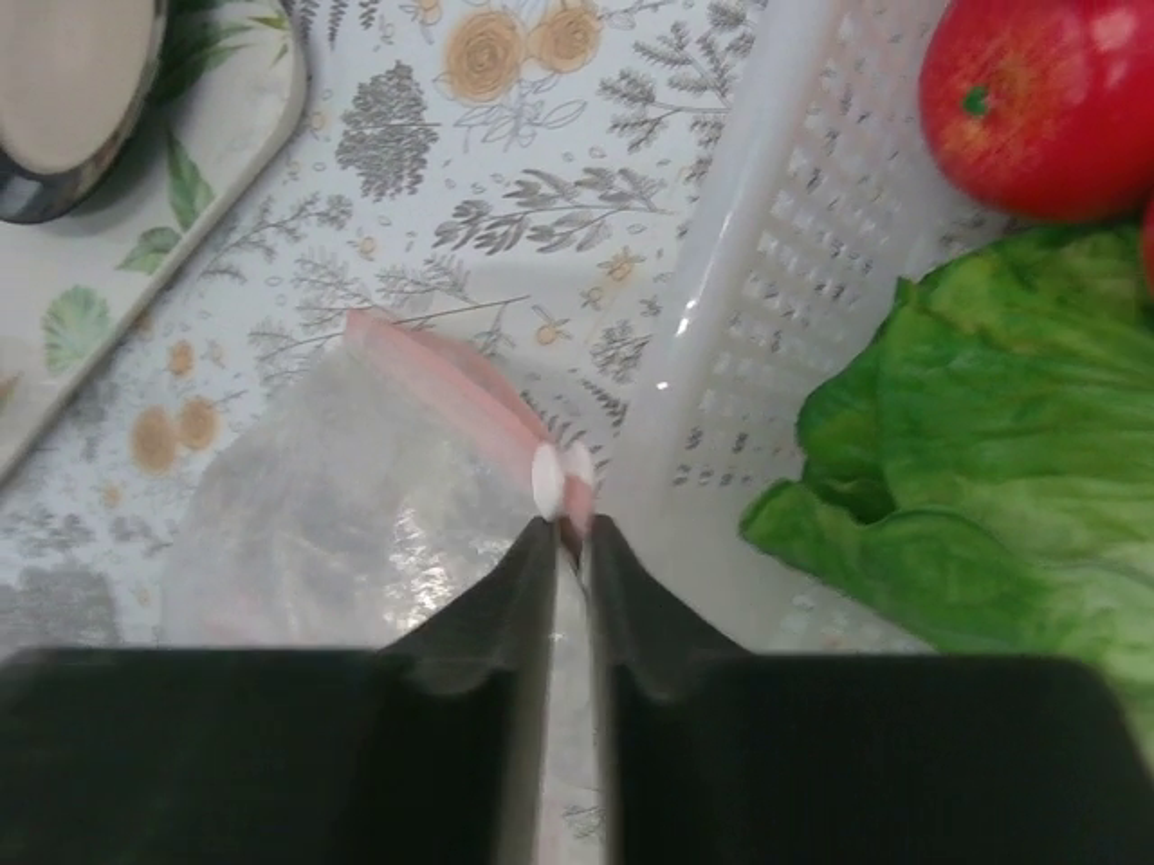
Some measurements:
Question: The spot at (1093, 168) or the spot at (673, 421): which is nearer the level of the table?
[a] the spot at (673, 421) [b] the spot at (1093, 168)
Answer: b

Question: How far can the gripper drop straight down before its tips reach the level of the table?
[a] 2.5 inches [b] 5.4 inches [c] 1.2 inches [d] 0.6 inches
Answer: b

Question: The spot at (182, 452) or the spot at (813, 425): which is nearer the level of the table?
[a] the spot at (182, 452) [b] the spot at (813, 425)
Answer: a

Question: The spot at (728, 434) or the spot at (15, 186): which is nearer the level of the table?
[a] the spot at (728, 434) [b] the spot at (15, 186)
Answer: b

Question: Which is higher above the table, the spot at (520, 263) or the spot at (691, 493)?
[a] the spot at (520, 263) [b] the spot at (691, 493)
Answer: b

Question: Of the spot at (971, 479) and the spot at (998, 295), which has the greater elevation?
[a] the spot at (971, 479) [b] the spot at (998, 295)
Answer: a

